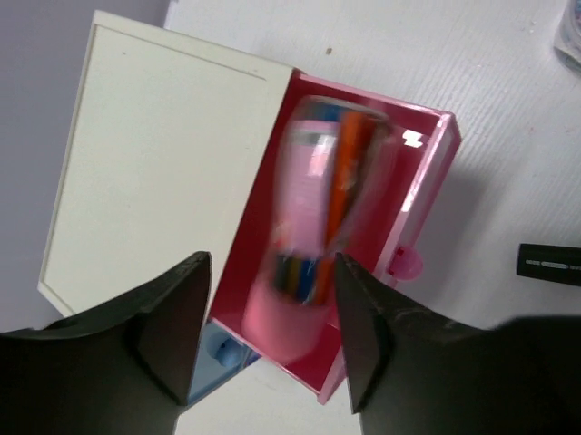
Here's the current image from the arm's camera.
closer: the surface at (156, 201) or the surface at (440, 264)	the surface at (156, 201)
the surface at (451, 102) distance from lens	0.281 meters
estimated depth of the surface at (92, 190)	0.257 meters
